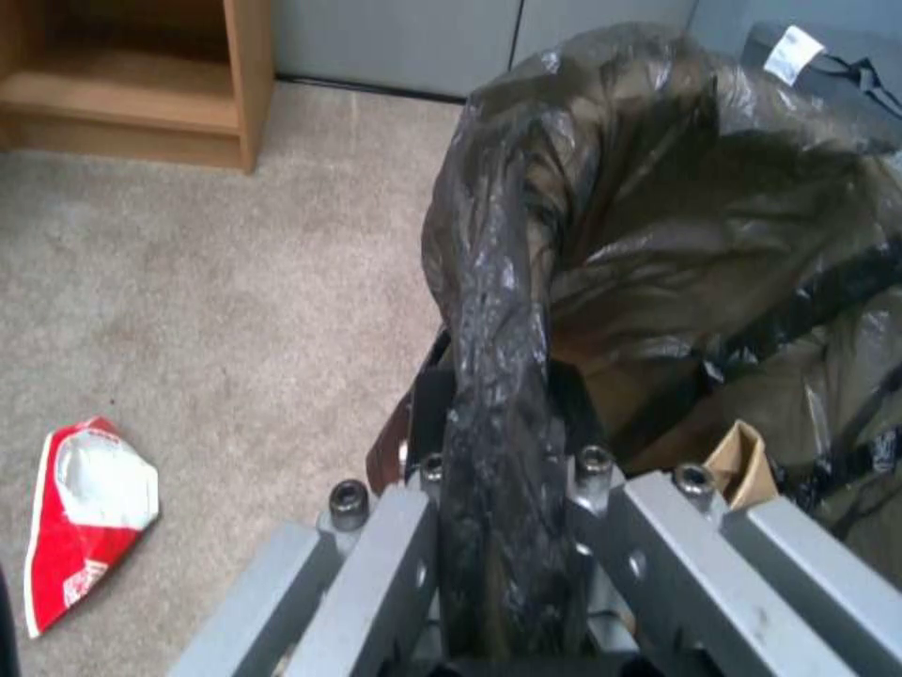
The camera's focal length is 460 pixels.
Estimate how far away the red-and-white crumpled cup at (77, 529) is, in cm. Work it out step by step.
Real span ≈ 11.4 cm
Edges: (31, 523), (138, 537)
Span in pixels = sqrt((138 - 31)^2 + (537 - 523)^2) = 108 px
Depth = focal length * real span / span in pixels = 460 * 11.4 / 108 = 48.6 cm
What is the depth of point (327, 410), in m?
0.637
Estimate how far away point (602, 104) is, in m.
0.144
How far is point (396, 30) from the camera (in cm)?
112.0
